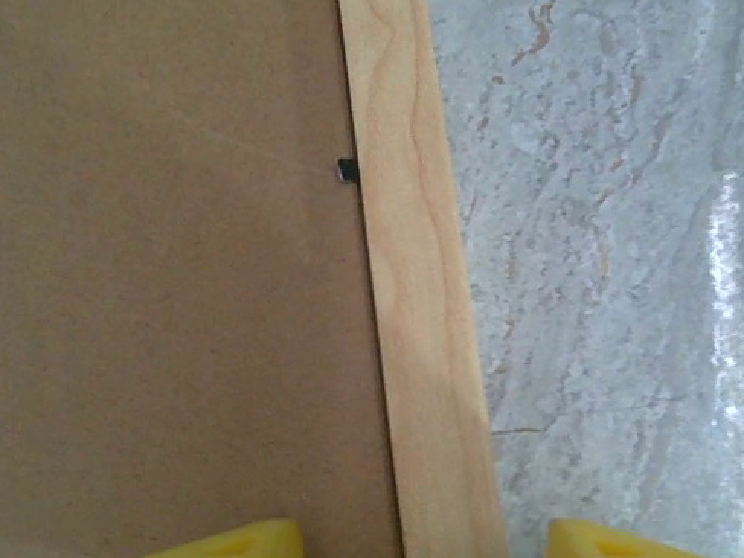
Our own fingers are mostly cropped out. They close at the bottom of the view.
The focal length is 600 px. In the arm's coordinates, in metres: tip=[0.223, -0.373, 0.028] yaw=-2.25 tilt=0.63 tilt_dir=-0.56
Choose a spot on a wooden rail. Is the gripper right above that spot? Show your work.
Wooden rail: at (416, 313)
Where the gripper would land: (425, 549)
Gap right in the image ≈ -0.001 m
Gap up in the image ≈ 0.039 m
Image right, in the arm's axes = (cos(yaw), sin(yaw)) = (cos(-2.25), sin(-2.25)) = (-0.628, -0.778)
Image up, in the arm's axes = (-sin(yaw), cos(yaw)) = (0.778, -0.628)
Move = gap right × image right + gap up × image up = -0.001 × (-0.628, -0.778) + 0.039 × (0.778, -0.628) = (0.031, -0.024) m
Goal = tip + move = (0.223, -0.373) + (0.031, -0.024) = (0.254, -0.397) m
Distance to move = √(0.031² + (-0.024)²) = 0.039 m
Lined up (within 0.02 m)? 0.039 ≥ 0.02, so no
